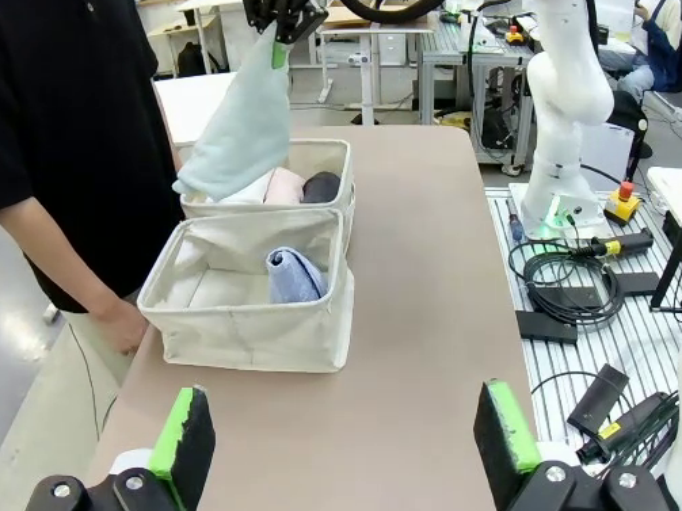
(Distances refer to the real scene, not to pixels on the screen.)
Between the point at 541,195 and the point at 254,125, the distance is 29.7 in.
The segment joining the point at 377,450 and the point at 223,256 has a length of 16.6 in.
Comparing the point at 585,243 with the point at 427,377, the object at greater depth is the point at 585,243.
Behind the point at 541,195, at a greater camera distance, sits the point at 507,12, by 58.0 in.
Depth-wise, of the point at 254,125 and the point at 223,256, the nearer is the point at 254,125.
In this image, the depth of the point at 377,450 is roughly 23.1 in.
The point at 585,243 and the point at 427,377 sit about 25.0 in from each other.
